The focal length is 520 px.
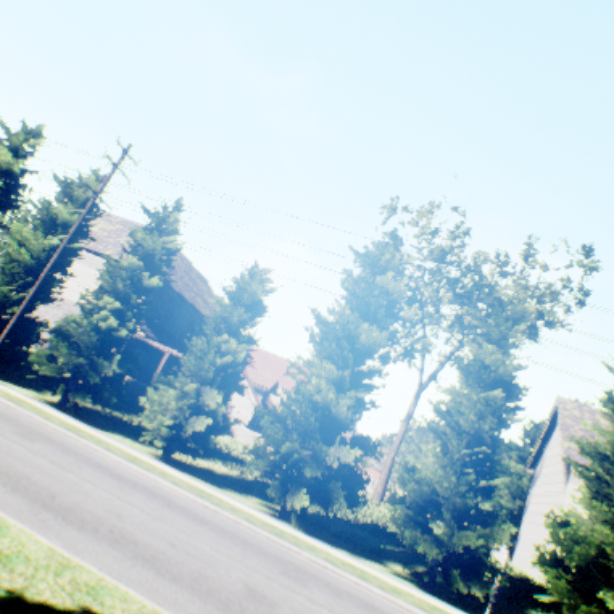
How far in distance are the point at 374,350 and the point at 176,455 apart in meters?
10.5

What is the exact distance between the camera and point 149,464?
60.1ft

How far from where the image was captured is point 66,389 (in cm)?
2295

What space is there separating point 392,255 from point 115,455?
42.6ft

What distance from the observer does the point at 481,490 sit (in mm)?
19042

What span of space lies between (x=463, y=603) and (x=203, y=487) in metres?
9.51

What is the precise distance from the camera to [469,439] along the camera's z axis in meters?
19.2

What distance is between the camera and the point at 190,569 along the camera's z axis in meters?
9.53

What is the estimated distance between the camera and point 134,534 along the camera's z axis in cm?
1012

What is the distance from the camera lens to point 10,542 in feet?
23.0

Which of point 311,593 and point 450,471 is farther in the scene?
point 450,471

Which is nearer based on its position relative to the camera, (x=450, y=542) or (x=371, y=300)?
(x=450, y=542)

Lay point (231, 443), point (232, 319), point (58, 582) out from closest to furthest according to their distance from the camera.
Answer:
point (58, 582) < point (232, 319) < point (231, 443)

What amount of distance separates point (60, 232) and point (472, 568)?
2342 cm

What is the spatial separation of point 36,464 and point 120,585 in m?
5.95

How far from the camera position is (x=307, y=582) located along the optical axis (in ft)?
40.2

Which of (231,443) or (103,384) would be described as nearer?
(103,384)

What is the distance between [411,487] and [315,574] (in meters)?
6.01

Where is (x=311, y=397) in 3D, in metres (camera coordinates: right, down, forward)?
(0.23, 3.36, 20.19)

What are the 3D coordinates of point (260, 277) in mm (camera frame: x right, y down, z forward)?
(-2068, -1401, 23465)

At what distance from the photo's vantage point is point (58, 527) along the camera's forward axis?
8724 mm

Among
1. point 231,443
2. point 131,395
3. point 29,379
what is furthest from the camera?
point 231,443

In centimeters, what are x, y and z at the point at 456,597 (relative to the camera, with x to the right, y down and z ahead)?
(548, 1037, 1960)
